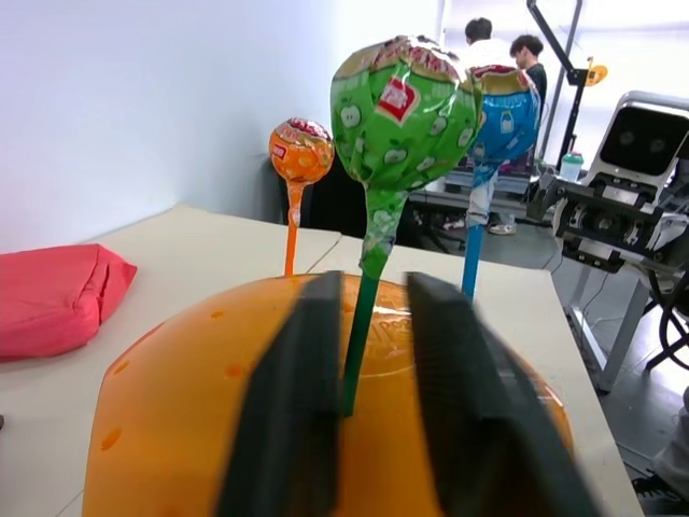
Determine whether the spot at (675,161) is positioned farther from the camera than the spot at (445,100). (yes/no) yes
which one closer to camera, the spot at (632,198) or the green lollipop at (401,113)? The green lollipop at (401,113) is nearer the lens.
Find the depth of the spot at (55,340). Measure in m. Looks like 0.448 metres.
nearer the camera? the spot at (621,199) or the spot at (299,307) I'd say the spot at (299,307).
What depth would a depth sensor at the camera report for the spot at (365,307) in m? Approximately 0.096 metres.
